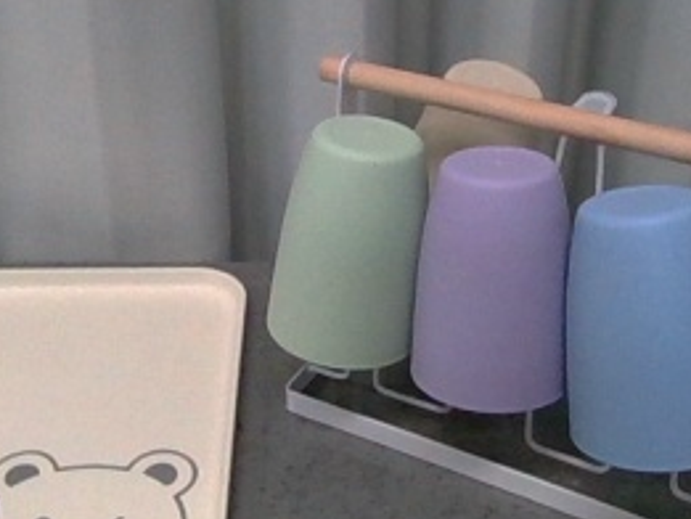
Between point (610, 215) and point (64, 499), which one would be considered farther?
point (64, 499)

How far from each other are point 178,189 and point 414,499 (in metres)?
0.278

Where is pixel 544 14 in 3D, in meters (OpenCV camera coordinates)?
(0.120, -0.148, 0.637)

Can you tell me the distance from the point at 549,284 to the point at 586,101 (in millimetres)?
122

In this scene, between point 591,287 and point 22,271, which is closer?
point 591,287

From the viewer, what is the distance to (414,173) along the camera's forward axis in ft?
1.576

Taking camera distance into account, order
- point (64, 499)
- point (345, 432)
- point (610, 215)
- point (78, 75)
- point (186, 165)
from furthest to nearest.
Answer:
1. point (186, 165)
2. point (78, 75)
3. point (345, 432)
4. point (64, 499)
5. point (610, 215)

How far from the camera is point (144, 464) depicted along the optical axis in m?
0.530

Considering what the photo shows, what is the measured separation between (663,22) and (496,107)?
211 mm

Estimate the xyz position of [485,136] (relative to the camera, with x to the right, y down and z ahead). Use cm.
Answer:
(6.8, -6.0, 51.3)

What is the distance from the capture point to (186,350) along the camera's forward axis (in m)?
0.614

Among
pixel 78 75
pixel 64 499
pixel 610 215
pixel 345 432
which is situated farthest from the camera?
pixel 78 75

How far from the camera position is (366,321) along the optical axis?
501 millimetres

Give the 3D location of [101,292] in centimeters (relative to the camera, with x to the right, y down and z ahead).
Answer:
(-15.6, 2.1, 67.0)

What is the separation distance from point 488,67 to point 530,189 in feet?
0.482

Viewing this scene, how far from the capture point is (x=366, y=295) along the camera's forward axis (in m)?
0.495

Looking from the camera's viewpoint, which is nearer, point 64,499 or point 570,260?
point 570,260

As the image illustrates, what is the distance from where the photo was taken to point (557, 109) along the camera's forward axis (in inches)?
19.25

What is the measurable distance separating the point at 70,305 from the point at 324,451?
208 mm

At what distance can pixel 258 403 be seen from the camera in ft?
1.893

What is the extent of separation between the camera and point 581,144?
0.505m

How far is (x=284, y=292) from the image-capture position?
20.47 inches

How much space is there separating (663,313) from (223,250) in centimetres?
36.8
